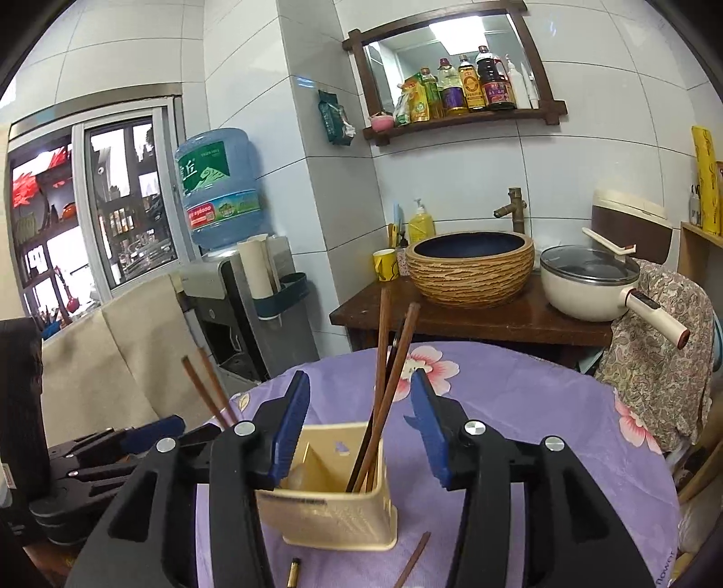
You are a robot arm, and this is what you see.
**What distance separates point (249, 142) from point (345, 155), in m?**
Around 0.351 metres, point to point.

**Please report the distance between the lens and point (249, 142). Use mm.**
Point (249, 142) sits about 801 millimetres away.

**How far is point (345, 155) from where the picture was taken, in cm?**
Roughly 88.5 centimetres from the viewpoint.

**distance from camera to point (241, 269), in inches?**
I'd estimate 29.4 inches.

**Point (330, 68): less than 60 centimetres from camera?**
No.

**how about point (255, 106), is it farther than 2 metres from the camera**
No.

